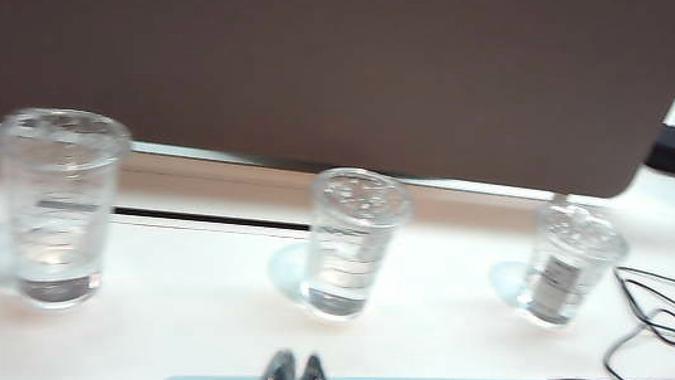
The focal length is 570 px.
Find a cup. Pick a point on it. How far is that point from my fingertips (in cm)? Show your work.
Where the fingertips would meet: pixel (299, 375), depth ≈ 9.5 cm
Cup: pixel (60, 156), depth ≈ 41.5 cm
Forward = object depth − fingertip depth = 41.5 − 9.5 = 32.0 cm
Right of the fingertips ≈ -20.4 cm
Down from the fingertips ≈ -3.0 cm
Straight-line distance = √(forward² + right² + down²) = √(32.0² + (-20.4)² + (-3.0)²) = 38.1 cm
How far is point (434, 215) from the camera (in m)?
0.760
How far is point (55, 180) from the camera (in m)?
0.414
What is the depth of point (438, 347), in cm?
53.9
